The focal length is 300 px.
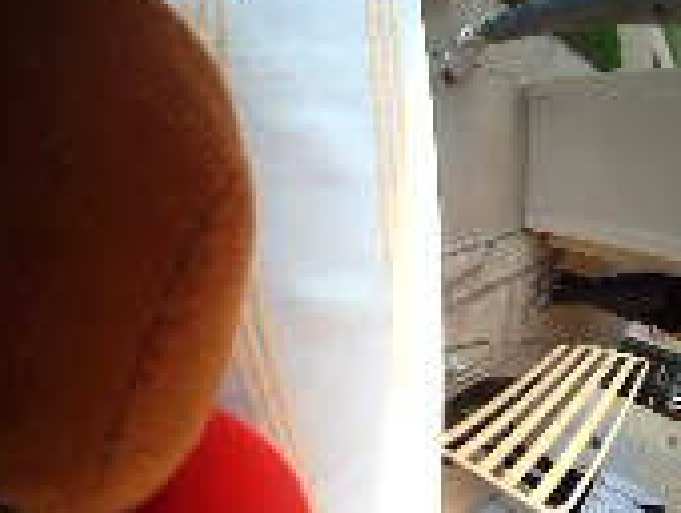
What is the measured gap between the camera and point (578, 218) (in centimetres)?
113.4

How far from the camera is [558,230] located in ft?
4.070

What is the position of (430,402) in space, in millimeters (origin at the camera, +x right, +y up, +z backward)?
(49, -84, -157)

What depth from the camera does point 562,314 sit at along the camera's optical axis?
6.312ft

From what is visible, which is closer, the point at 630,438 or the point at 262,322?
the point at 262,322

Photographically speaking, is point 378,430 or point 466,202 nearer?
point 378,430

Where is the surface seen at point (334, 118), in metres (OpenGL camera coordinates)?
(-0.003, 0.048, -0.100)

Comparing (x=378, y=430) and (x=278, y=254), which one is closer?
(x=278, y=254)

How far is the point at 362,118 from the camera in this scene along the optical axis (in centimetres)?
10.5

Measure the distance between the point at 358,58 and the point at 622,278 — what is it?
78.34 inches

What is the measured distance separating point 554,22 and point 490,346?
1520 mm

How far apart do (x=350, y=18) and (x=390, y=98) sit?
35 mm

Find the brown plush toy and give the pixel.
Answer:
(50, 222)

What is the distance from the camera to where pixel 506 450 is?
333mm

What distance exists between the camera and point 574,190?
112.3 cm

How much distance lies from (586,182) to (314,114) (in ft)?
4.919

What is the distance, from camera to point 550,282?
169.3cm

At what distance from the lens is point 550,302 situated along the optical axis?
1.748 meters
